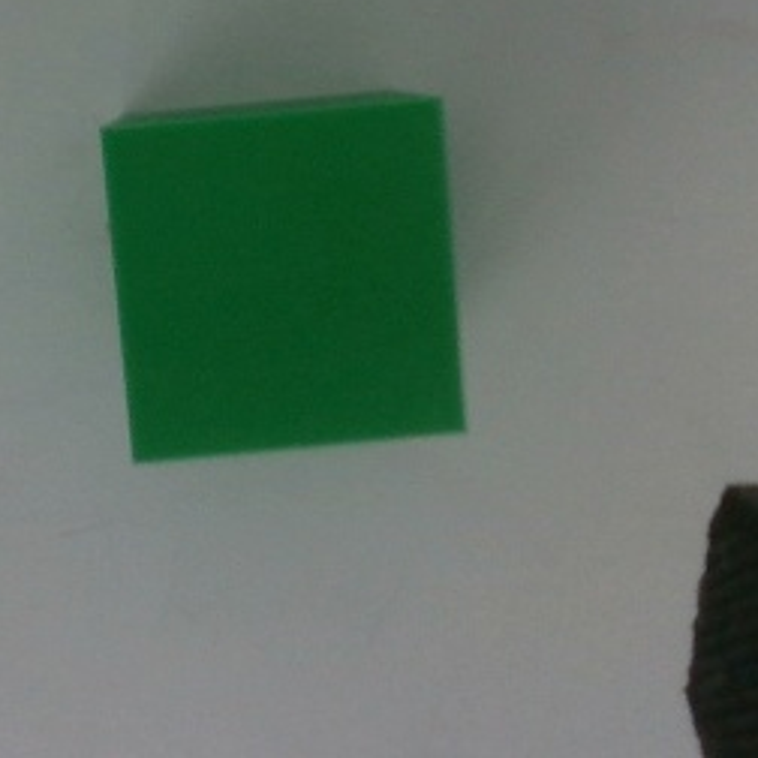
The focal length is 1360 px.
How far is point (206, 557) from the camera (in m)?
0.25
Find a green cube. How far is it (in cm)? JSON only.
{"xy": [284, 281], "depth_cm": 19.6}
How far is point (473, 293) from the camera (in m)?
0.25
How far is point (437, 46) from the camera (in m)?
0.24
